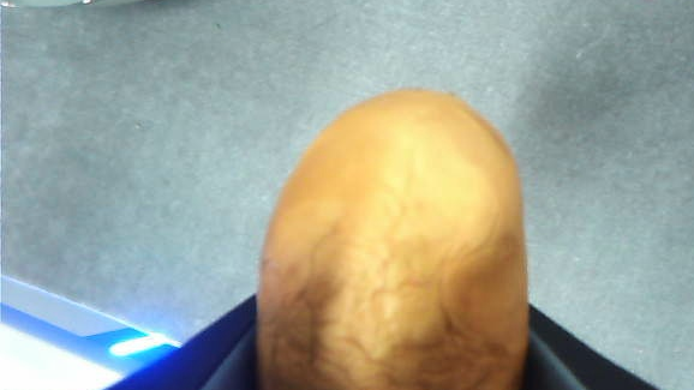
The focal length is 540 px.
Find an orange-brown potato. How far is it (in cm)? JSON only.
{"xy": [393, 301], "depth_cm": 8.1}
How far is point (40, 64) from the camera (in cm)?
31.5
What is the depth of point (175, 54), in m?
0.306
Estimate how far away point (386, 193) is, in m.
0.085
